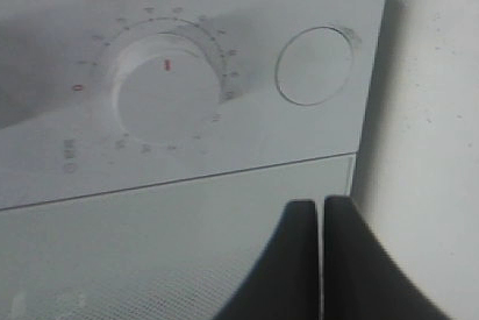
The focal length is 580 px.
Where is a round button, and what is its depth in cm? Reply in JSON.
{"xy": [314, 65], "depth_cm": 23.9}
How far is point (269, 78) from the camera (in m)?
0.233
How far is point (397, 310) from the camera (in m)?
0.078
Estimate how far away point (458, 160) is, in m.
0.230
